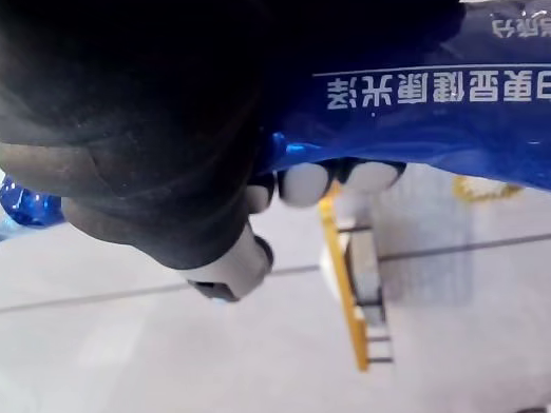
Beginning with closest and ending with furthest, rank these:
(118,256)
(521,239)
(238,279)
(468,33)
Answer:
(468,33) < (238,279) < (521,239) < (118,256)

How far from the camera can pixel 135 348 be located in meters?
0.65

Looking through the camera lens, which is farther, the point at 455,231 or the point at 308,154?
the point at 455,231

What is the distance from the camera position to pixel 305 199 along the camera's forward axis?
4.33 inches

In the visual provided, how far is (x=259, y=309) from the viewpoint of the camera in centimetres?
58.2

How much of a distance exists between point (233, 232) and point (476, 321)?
2.005 feet

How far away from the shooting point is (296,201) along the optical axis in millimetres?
111

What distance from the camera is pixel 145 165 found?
61mm

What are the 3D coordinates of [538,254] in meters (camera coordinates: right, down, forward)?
(0.365, 0.066, 0.444)

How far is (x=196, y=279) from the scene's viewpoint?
3.81 inches

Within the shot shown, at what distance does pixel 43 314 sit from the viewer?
616 mm

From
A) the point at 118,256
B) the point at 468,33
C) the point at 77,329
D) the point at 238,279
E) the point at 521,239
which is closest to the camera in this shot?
the point at 468,33

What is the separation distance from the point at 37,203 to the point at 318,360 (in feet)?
2.12

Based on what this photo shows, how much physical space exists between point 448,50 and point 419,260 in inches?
18.38

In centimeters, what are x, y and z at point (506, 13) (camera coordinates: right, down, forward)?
(5.8, -4.9, 7.9)

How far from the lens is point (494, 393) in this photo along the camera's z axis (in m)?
0.66

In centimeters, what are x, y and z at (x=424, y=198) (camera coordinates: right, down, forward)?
(20.1, -1.2, 42.8)

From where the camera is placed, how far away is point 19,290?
0.59 meters

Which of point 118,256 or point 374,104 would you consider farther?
point 118,256

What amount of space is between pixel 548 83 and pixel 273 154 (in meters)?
0.07

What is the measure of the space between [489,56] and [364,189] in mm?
48

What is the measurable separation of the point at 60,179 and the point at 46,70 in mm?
26

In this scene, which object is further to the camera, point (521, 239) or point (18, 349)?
point (18, 349)
